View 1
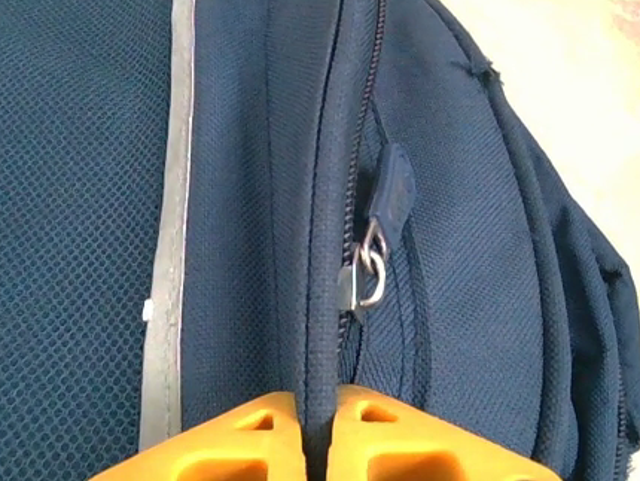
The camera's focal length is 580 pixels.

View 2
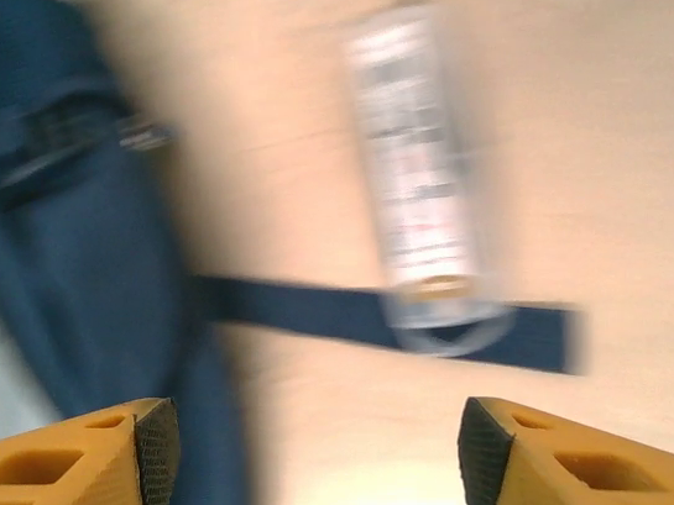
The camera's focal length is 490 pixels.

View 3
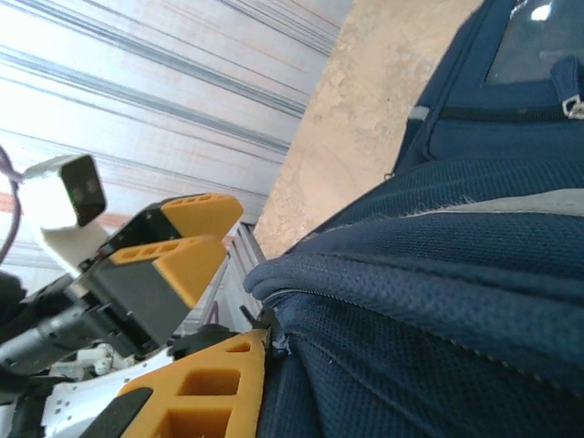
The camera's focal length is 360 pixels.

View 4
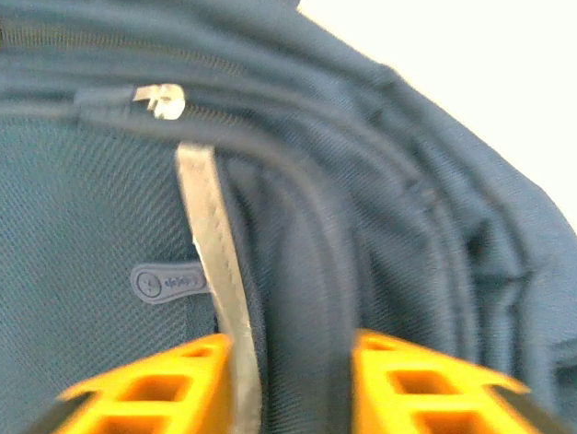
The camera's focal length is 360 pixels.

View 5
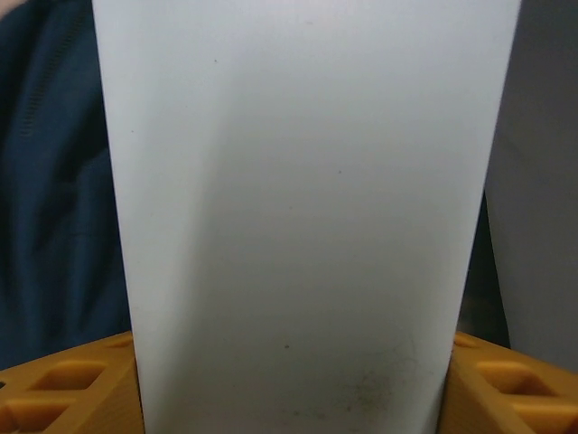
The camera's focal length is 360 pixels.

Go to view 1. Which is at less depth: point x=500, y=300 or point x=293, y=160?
Point x=293, y=160
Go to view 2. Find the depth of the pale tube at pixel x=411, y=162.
~193 mm
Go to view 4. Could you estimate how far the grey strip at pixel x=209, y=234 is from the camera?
~88 mm
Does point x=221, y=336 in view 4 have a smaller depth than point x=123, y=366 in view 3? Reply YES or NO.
YES
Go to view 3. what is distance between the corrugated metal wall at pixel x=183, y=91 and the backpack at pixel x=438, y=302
~593 mm
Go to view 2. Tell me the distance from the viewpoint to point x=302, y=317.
~230 mm
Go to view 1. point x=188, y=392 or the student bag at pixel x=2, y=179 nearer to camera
Point x=188, y=392
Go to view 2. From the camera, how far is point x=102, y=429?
~75 mm
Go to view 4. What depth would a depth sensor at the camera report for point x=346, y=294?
~82 mm
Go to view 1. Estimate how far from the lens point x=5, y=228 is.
~136 mm
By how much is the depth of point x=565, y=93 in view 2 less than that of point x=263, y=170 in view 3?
509 mm
